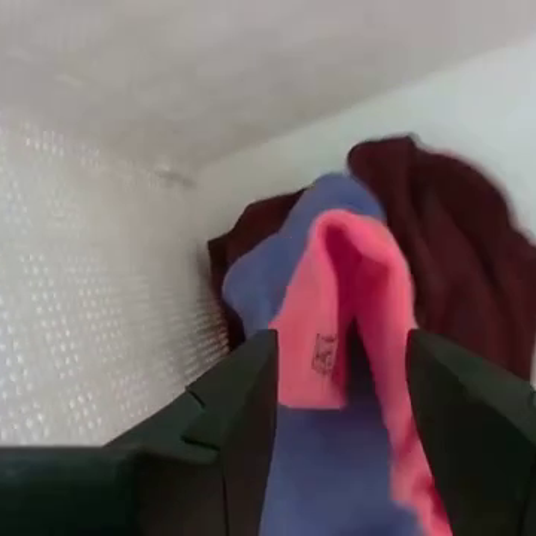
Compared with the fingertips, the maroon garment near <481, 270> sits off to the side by 73 mm right.
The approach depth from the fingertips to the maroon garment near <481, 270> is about 109 mm.
